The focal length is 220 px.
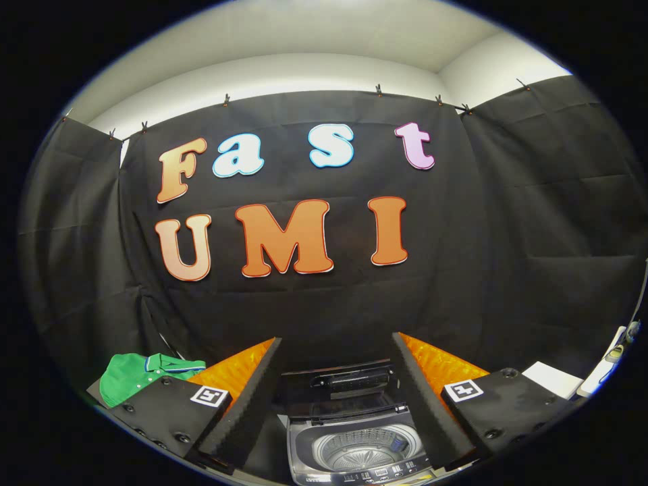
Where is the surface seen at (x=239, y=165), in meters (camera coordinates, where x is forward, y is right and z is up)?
(0.934, -0.402, 0.422)

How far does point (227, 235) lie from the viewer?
0.910m

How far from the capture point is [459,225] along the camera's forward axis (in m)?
0.970

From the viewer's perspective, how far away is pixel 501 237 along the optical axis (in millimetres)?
931

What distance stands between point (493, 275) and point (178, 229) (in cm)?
167.1

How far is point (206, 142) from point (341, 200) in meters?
0.811

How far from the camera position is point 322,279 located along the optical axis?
0.905 meters

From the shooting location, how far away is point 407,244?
0.936 metres

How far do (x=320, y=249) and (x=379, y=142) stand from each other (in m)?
0.677

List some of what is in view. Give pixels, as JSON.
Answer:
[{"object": "small top-loading washing machine", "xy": [354, 446]}, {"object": "striped collar", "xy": [152, 364]}]

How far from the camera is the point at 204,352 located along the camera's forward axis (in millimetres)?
1012

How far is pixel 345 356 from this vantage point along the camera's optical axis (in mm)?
907

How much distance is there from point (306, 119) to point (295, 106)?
0.443 feet

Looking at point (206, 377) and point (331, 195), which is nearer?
point (206, 377)

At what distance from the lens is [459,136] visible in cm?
104.4

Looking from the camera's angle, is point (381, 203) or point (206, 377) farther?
point (381, 203)

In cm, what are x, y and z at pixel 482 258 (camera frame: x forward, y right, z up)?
(96.4, 84.2, -8.4)
